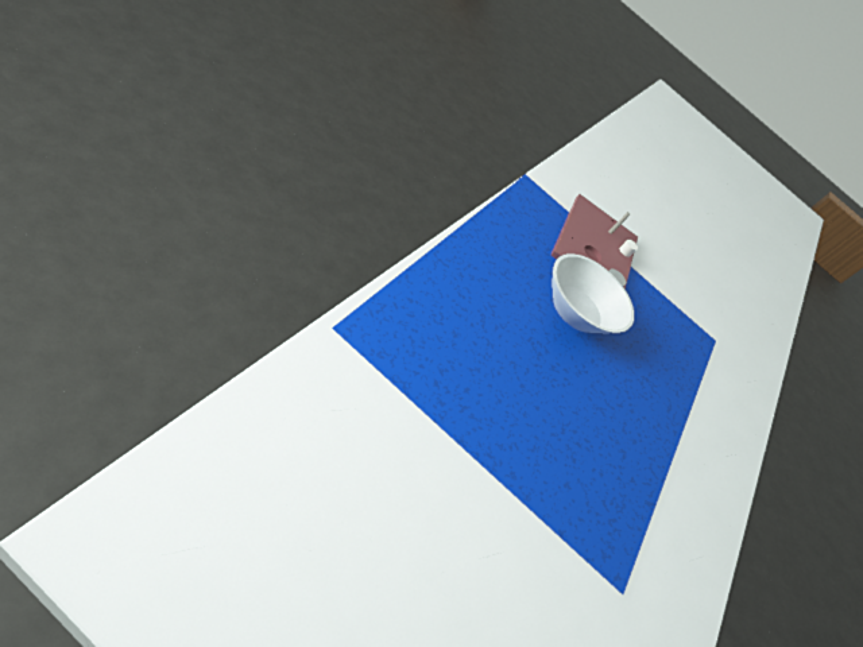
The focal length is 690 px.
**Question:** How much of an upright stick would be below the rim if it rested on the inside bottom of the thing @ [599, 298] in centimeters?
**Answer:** 3.8cm.

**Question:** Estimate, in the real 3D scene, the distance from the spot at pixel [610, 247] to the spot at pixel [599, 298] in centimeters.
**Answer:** 15.6cm.

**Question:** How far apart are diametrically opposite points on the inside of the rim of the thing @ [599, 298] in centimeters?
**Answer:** 13.3cm.

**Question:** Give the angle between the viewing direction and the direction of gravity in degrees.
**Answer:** 48 deg.

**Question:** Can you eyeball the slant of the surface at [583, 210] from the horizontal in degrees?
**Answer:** 0 deg.

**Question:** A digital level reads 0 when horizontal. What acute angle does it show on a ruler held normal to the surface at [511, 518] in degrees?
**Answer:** 90 deg.

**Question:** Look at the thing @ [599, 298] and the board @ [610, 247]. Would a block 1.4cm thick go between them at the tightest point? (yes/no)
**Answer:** Yes.

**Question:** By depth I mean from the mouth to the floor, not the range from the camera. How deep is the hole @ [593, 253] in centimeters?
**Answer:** 0.9cm.

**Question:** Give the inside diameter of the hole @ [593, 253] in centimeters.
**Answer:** 3.5cm.

